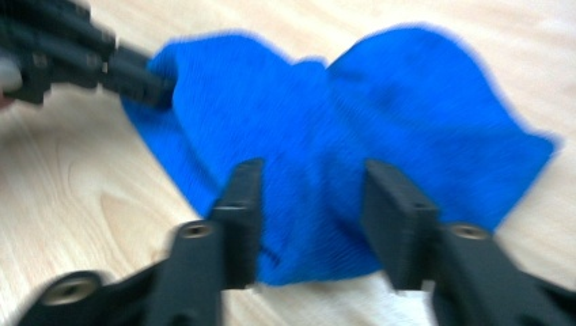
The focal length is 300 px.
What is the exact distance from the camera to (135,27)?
28.0 cm

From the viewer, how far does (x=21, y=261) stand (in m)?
0.167

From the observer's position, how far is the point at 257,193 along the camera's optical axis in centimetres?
8.1

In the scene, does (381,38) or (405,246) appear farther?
(381,38)

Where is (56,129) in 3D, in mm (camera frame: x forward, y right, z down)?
(221, -175, -25)

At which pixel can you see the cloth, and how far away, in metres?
(421,116), 0.169 metres

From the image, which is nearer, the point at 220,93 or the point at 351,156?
the point at 351,156

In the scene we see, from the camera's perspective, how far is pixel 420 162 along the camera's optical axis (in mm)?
148

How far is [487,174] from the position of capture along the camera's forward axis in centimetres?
13.8

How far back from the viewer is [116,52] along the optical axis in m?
0.177

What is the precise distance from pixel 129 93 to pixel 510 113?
0.218 metres

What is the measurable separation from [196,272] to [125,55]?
0.169m

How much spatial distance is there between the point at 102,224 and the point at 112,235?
11mm

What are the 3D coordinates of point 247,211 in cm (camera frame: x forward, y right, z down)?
(7.1, -1.0, 1.2)

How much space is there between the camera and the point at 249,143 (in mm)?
167

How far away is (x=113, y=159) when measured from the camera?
0.197 metres

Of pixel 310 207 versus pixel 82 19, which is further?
pixel 82 19

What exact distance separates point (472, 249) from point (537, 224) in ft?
0.361
